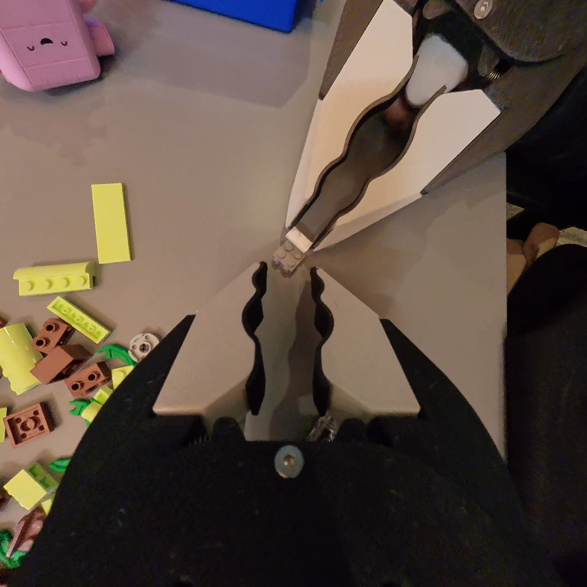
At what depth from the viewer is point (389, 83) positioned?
0.108 metres

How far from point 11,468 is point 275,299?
156mm

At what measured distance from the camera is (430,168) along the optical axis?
11.6 centimetres

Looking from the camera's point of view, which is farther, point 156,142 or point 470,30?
point 156,142

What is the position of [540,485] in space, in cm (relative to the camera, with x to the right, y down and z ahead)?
(15.4, 12.0, 15.3)

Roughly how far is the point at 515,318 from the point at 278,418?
0.664 ft

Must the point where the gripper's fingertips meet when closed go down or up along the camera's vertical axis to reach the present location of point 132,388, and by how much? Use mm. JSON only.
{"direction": "down", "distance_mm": 41}

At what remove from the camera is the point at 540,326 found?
0.579 ft

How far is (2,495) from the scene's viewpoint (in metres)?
0.115

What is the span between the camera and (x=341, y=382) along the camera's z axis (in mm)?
70

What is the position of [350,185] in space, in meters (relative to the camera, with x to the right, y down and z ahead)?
(0.041, -0.079, 0.179)

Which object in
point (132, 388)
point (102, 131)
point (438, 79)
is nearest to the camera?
point (132, 388)

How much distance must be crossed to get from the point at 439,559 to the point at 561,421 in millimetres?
190

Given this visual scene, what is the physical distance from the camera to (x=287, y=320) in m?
0.157

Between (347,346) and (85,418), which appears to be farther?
(85,418)

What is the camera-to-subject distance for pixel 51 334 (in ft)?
0.413

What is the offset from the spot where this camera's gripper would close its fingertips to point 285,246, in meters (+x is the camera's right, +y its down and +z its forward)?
(-0.005, -0.015, 0.005)

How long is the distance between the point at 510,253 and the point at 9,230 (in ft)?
1.359

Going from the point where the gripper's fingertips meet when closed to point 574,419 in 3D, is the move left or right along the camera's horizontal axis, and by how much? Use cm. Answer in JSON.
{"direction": "right", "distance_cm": 17.4}

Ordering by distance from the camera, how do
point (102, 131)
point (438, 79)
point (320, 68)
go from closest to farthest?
point (438, 79) → point (102, 131) → point (320, 68)

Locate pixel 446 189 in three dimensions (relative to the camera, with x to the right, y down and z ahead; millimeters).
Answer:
(120, -82, 194)

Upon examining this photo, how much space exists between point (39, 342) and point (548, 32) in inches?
9.99

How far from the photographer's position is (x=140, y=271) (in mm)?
146

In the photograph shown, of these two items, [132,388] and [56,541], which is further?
[132,388]

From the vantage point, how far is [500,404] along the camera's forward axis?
174mm

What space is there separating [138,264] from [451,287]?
8.33 inches

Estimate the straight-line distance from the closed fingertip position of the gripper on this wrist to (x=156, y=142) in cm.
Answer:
12.1
